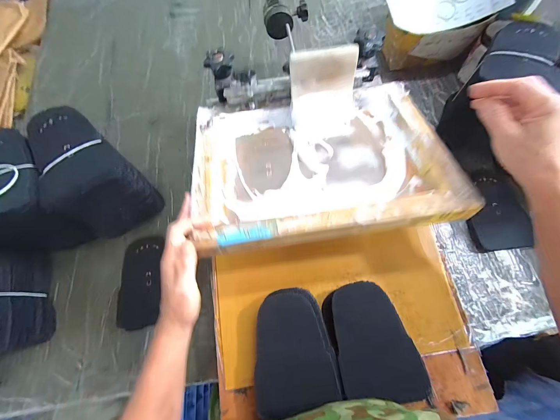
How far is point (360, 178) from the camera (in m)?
0.345
